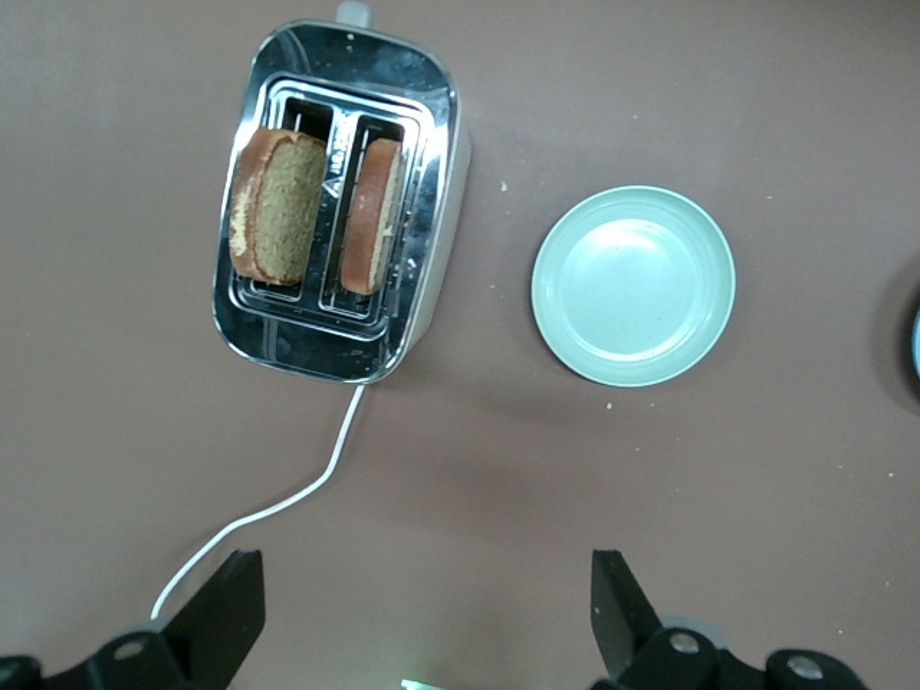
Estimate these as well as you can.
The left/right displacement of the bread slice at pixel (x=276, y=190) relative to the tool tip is 11.5 cm left.
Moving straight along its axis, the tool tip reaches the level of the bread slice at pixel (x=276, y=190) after 21.9 cm.
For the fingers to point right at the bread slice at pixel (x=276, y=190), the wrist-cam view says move up.
